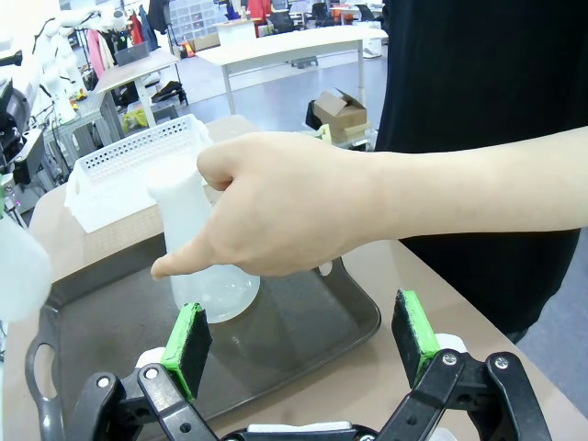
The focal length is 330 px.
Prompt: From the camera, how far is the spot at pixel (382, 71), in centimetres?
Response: 384.3 centimetres

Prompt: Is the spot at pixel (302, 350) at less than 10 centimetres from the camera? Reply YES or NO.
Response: NO

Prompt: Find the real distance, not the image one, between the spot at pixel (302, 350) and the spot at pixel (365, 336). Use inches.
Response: 2.6 inches

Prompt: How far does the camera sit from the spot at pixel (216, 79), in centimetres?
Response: 425.2 centimetres

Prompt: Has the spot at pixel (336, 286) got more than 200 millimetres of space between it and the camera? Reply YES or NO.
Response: YES

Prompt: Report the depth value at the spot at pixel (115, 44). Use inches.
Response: 115.8 inches

